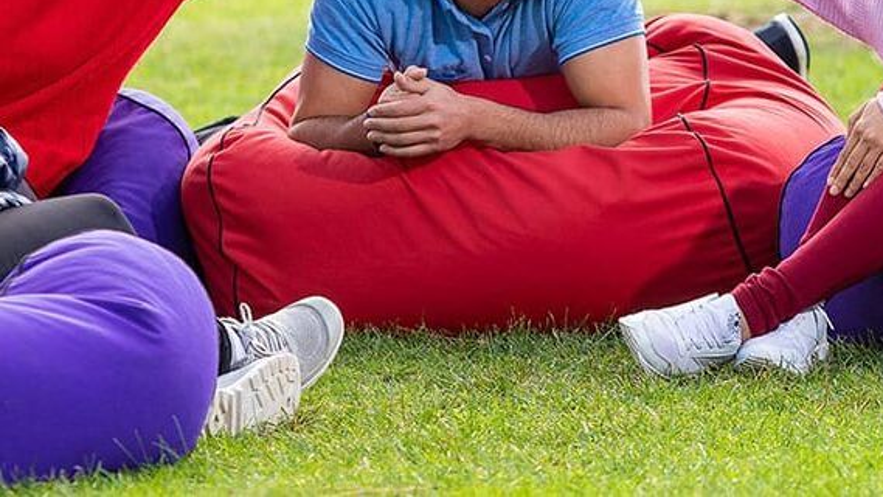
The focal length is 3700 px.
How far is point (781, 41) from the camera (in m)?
10.025
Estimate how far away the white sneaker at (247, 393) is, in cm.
647.1
